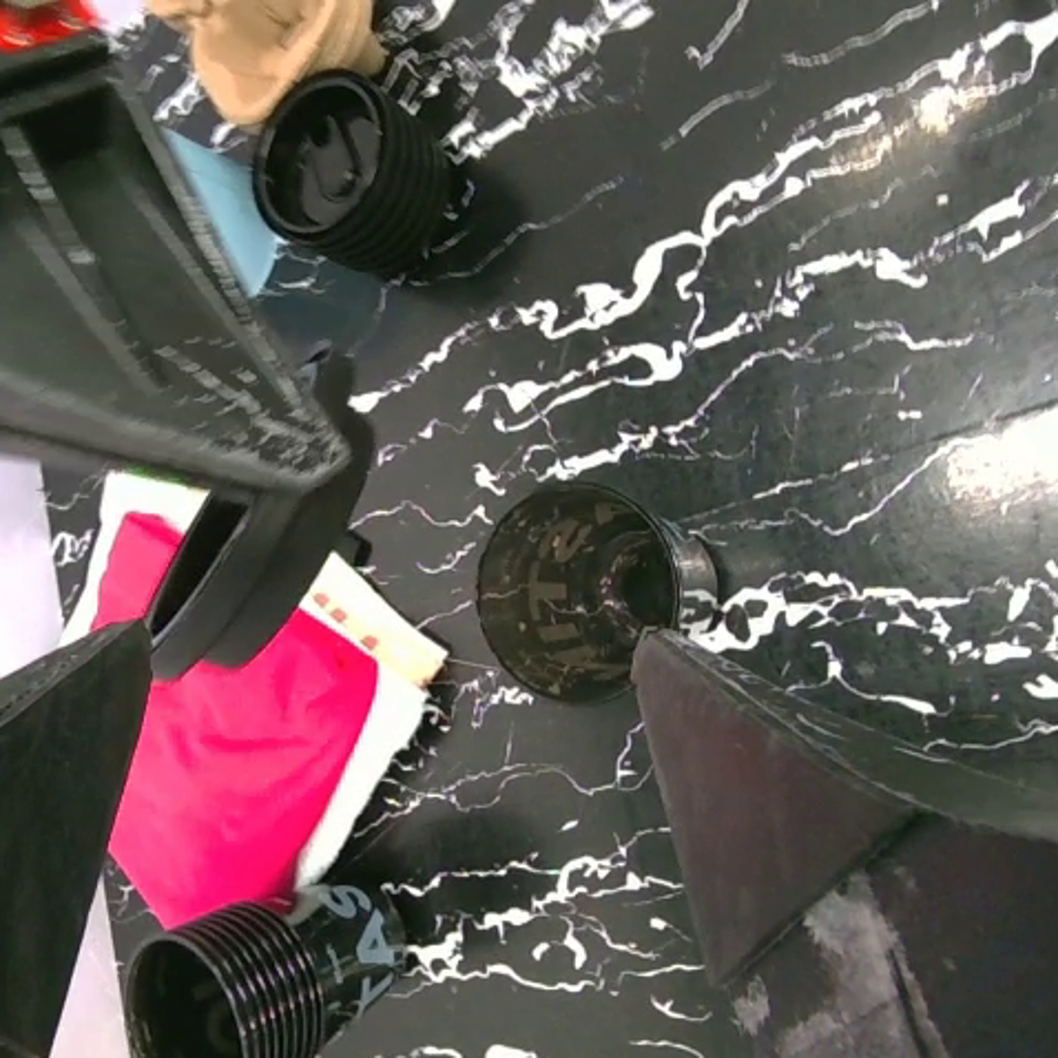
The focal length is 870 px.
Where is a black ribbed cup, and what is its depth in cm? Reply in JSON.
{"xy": [253, 983], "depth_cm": 38.4}
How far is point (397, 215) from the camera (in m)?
0.45
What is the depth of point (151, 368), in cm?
15.1
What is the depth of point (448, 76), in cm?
49.1
